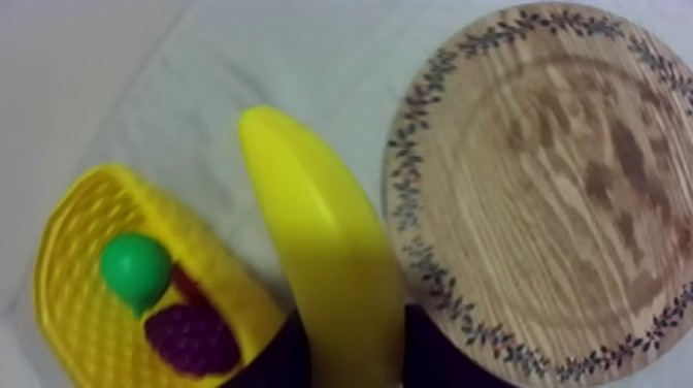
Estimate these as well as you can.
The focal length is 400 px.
1. Work out how far pixel (70, 275) is from the camera's viewpoint. Reply in plain English.
In camera coordinates, pixel (70, 275) has a depth of 12.4 in.
2. Estimate how far pixel (10, 200) lies from the yellow basket near (72, 299) in the physical scene. Reply in plain English.
A straight line from the yellow basket near (72, 299) to pixel (10, 200) would be 6.4 in long.
3. Along the viewing direction, how far away is pixel (529, 91)? Reply in plain English.
Pixel (529, 91) lies at roughly 11.7 in from the camera.
4. Camera-wise, pixel (10, 200) or pixel (572, 118), which is closer? Reply in plain English.
Depth-wise, of pixel (10, 200) and pixel (572, 118), the nearer is pixel (572, 118).
5. Depth reading at the yellow basket near (72, 299)? Reply in plain English.
Looking through the camera, the yellow basket near (72, 299) is about 12.2 in away.
6. Give the 3D distance separating pixel (492, 249) and pixel (481, 256). Reply in plain English.
The 3D distance between pixel (492, 249) and pixel (481, 256) comes to 0.4 in.
